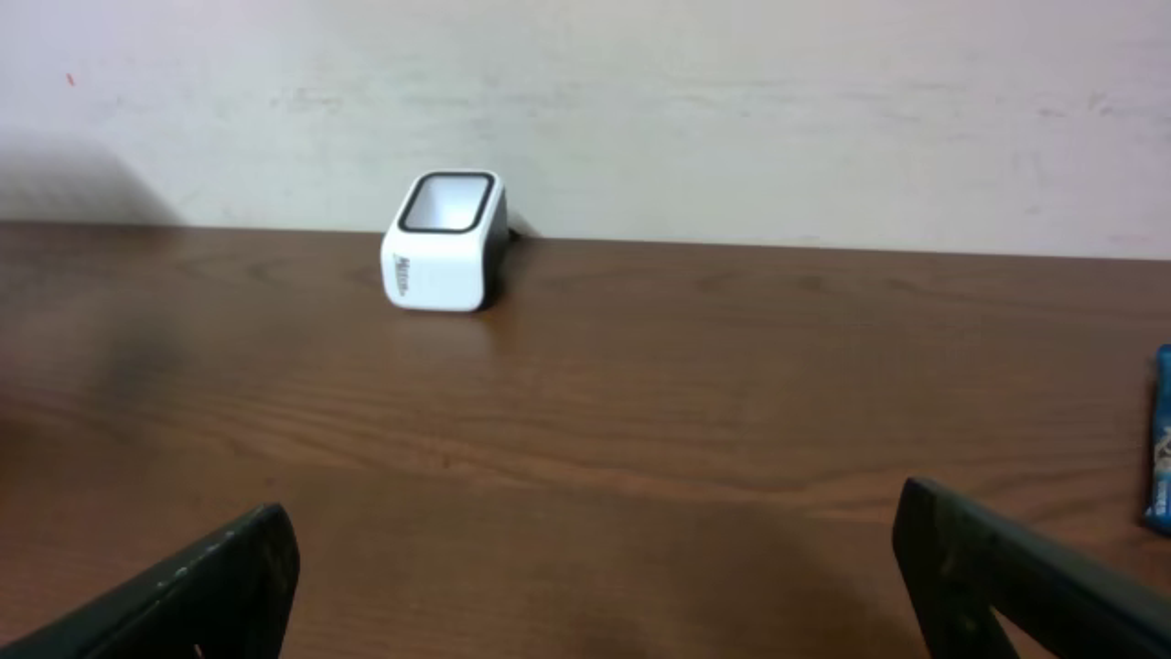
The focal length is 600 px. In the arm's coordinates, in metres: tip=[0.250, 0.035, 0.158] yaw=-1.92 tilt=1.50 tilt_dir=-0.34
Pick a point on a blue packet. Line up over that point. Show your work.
Blue packet: at (1160, 423)
Spot straight below the gripper: below the picture
Offset right in the picture: about 0.336 m
Offset up in the picture: about 0.215 m
Picture right, in the arm's axes = (cos(yaw), sin(yaw)) = (cos(-1.92), sin(-1.92)) = (-0.342, -0.940)
Picture up, in the arm's axes = (-sin(yaw), cos(yaw)) = (0.940, -0.342)
Move = offset right * picture right + offset up * picture up = 0.336 * (-0.342, -0.940) + 0.215 * (0.940, -0.342) = (0.087, -0.389) m
Target = tip + move = (0.250, 0.035) + (0.087, -0.389) = (0.337, -0.354) m
Length of the move = sqrt(0.087^2 + (-0.389)^2) = 0.399 m
Lined up already (within 0.02 m)? 0.399 >= 0.02, so no
